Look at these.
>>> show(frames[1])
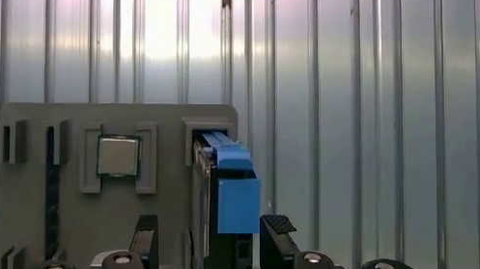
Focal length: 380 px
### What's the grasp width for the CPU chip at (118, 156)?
I'd put it at 3.2 cm.

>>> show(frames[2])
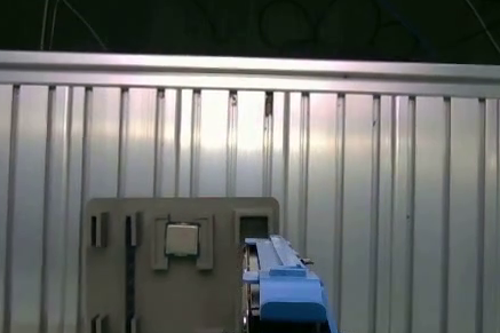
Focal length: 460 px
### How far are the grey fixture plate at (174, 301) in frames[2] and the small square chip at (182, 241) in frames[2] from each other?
I get 6.8 cm.

